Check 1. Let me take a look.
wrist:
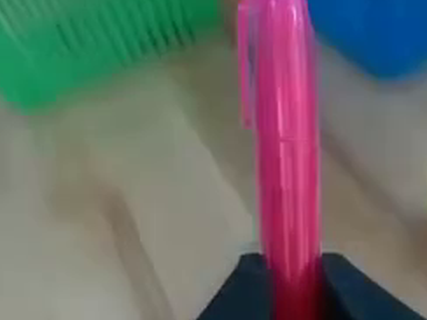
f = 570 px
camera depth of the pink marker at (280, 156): 0.10 m
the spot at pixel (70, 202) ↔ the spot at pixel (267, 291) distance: 0.20 m
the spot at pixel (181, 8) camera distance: 0.32 m
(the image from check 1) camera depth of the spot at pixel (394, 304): 0.08 m
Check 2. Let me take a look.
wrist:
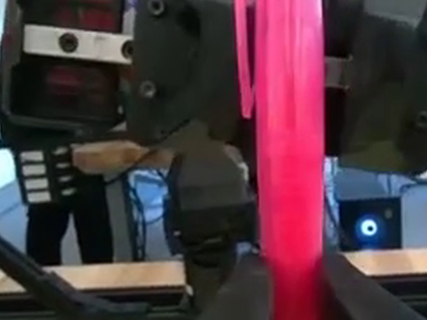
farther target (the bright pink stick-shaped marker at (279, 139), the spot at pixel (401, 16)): The spot at pixel (401, 16)
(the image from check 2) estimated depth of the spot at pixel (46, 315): 0.59 m
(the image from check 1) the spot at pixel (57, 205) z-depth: 0.27 m
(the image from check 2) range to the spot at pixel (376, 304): 0.08 m
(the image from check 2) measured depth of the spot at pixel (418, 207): 3.19 m
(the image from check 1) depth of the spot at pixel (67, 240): 0.25 m
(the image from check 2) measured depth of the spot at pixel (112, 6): 0.19 m
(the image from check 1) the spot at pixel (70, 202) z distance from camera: 0.27 m
